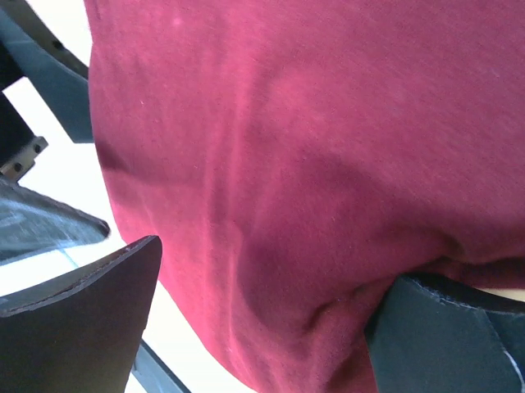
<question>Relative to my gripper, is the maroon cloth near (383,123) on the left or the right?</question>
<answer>Right!</answer>
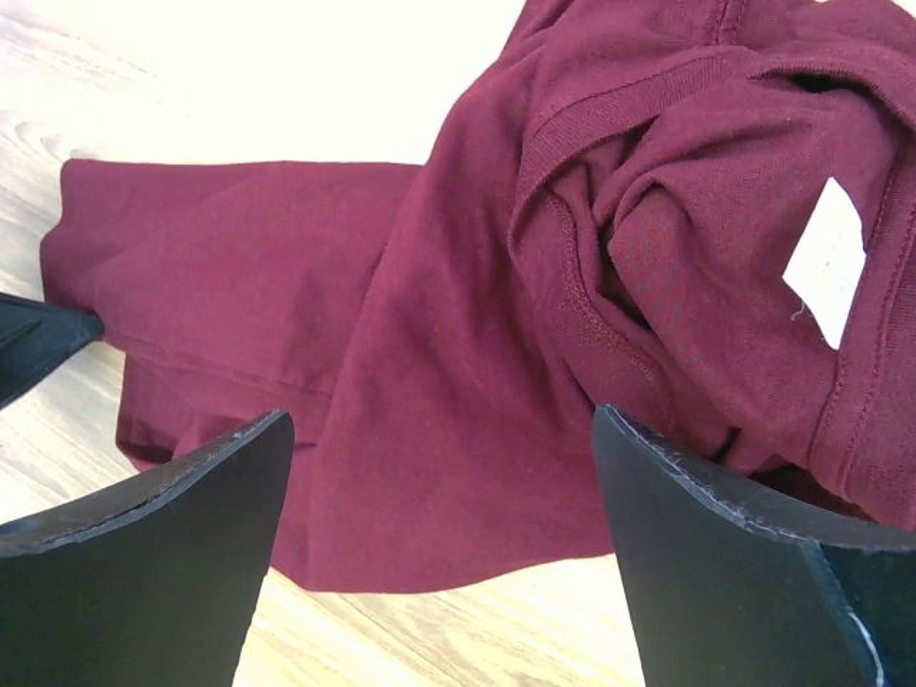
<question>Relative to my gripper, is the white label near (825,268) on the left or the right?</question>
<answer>Right!</answer>
